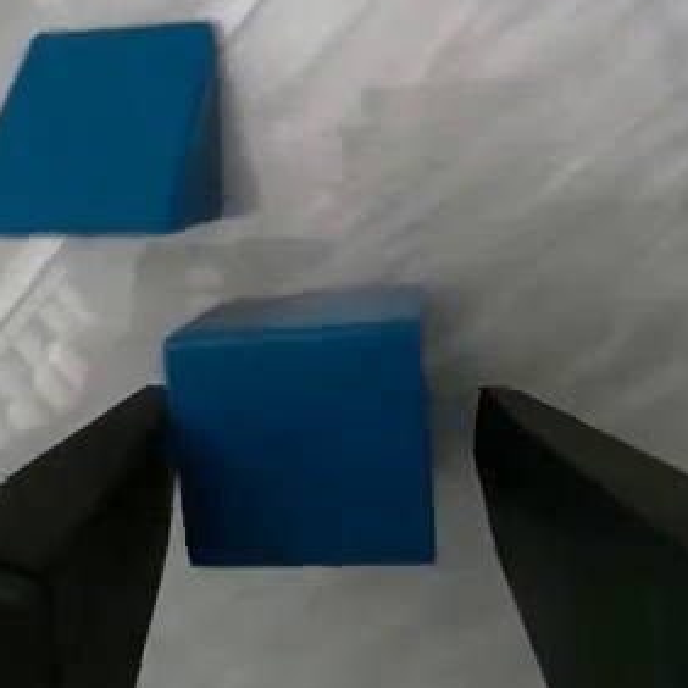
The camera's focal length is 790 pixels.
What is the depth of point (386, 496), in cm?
8.6
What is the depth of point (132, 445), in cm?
8.6
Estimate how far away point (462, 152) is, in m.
0.110
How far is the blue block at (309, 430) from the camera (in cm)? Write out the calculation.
Actual span ~ 2.8 cm
Edge pixels: (174, 439), (425, 424)
Apparent span = sqrt((425 - 174)**2 + (439 - 424)**2) = 251 px
Depth = focal length * actual span / apparent span = 790 * 2.8 / 251 = 8.8 cm
